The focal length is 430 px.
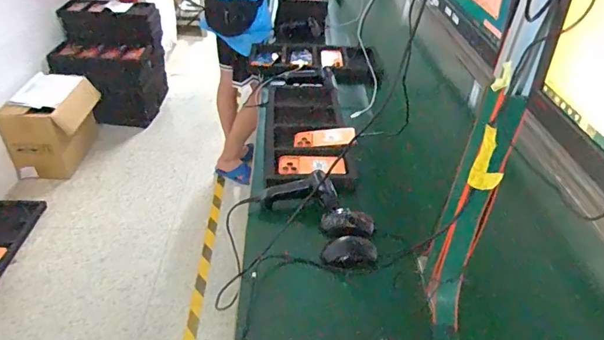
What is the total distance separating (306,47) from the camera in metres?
1.530

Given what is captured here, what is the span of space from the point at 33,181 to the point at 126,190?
383mm

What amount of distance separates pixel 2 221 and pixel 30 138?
0.366m

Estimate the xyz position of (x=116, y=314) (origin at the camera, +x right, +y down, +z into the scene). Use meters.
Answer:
(-0.633, 0.495, 1.500)

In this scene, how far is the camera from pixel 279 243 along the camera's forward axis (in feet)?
2.699

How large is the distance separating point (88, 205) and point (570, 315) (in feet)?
5.916

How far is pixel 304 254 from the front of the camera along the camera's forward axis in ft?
2.670

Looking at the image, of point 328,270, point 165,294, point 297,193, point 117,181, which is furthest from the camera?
point 117,181

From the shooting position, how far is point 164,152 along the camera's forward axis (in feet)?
7.011

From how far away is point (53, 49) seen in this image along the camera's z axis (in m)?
2.116

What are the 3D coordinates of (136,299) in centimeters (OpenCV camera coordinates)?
(-58.4, 45.8, 154.2)

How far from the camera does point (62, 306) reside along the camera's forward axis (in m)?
1.510

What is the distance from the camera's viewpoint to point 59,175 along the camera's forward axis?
1954mm

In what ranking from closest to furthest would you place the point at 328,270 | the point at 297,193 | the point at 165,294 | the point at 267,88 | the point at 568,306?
the point at 568,306 → the point at 328,270 → the point at 297,193 → the point at 267,88 → the point at 165,294

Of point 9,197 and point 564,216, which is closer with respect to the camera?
point 564,216

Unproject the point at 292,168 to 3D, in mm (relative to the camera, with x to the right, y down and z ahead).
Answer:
(-20, -3, 1005)

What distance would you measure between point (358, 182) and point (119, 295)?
1054mm

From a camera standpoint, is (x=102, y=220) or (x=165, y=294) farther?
(x=102, y=220)

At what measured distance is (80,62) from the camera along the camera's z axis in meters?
2.041

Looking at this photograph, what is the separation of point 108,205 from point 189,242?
41.9cm

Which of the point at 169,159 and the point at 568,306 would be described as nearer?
the point at 568,306

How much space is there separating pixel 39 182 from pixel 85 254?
0.478 metres

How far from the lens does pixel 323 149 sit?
3.453 ft
